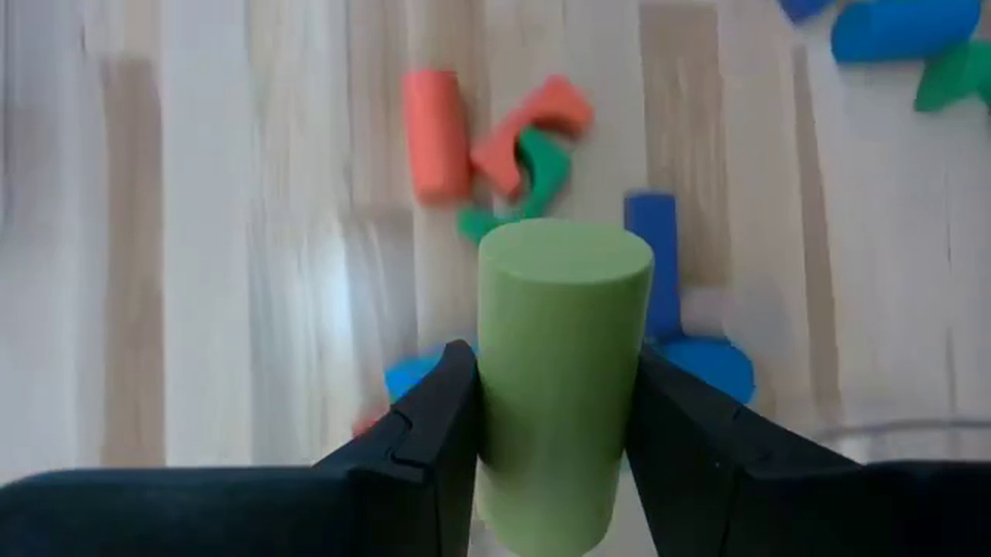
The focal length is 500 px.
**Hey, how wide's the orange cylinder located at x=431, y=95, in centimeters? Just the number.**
2.9

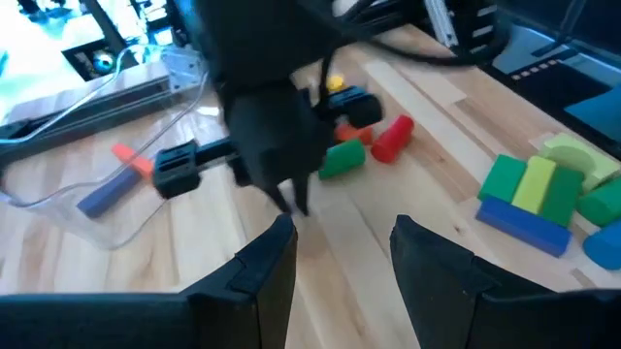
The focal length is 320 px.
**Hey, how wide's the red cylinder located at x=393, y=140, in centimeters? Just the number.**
2.9

